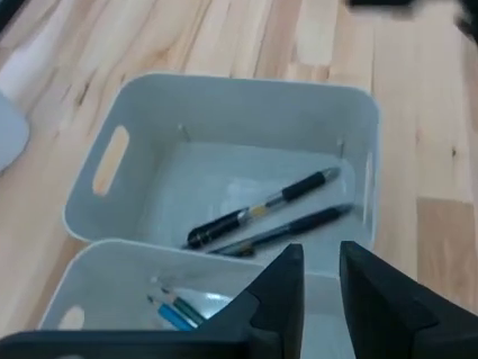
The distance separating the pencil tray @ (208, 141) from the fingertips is 10.0in.
